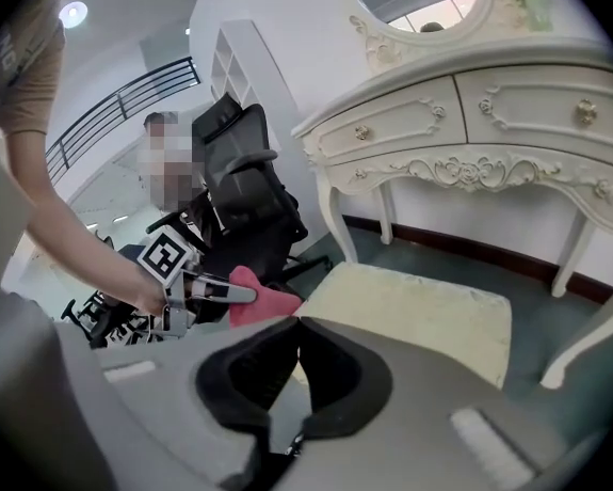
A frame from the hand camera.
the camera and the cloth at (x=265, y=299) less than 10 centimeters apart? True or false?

False

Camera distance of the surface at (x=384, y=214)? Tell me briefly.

I'd estimate 83.7 centimeters.

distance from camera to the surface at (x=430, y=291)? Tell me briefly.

It's 22.0 centimeters away.

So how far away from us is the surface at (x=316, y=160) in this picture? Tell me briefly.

Close to 51.1 centimeters.

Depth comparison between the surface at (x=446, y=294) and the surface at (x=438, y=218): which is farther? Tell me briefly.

The surface at (x=438, y=218) is further away.

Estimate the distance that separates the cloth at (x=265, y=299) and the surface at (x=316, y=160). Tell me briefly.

Looks like 46.6 centimeters.

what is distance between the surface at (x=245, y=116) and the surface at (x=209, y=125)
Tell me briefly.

My estimate is 23.7 centimeters.

